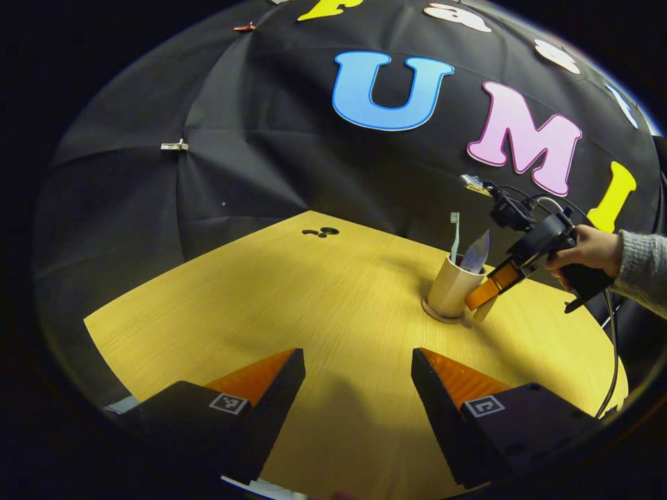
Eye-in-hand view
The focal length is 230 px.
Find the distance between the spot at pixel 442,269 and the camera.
approx. 34.4 centimetres
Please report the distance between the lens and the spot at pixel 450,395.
approx. 7.4 centimetres
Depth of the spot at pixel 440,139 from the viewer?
approx. 46.9 centimetres
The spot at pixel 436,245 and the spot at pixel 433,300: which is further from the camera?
the spot at pixel 436,245
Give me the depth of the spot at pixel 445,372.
approx. 9.8 centimetres
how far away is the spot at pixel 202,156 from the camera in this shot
approx. 55.9 centimetres
